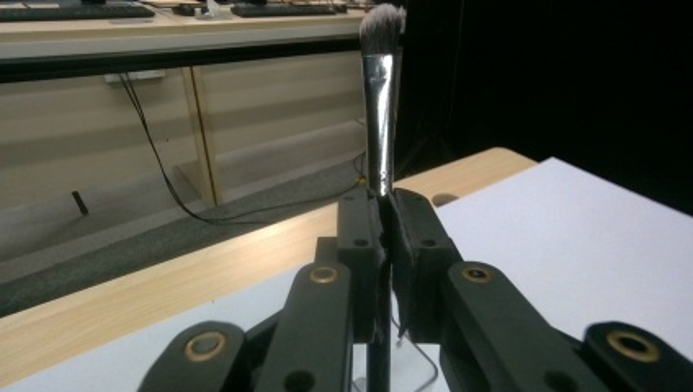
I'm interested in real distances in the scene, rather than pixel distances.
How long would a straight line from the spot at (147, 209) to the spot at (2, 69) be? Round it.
92 centimetres
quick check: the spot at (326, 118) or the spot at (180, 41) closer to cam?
the spot at (180, 41)
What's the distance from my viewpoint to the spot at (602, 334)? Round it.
6 centimetres
